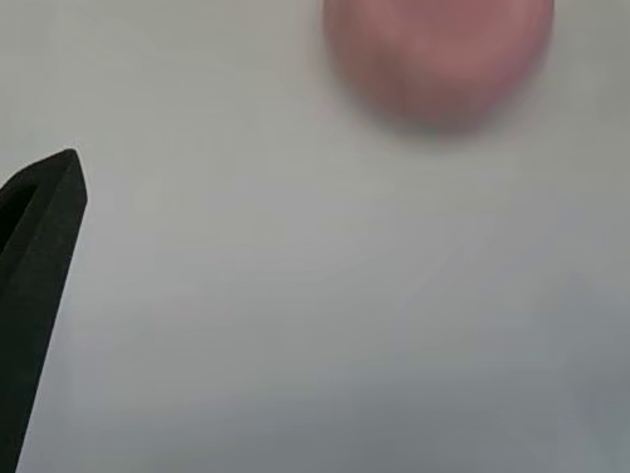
The peach located at (439, 0) or the point at (254, 126), which one's closer?
Answer: Should be the peach located at (439, 0).
Give me the range from the camera to the point at (341, 423). I need it in cm.
Answer: The point at (341, 423) sits about 23.3 centimetres away.
Give the depth of the point at (82, 292) relative to the camera. I need it in cm.
Answer: 23.1 centimetres, roughly.
Distance from the point at (177, 88) to the peach located at (439, 0), in cm?
Answer: roughly 8.3 centimetres
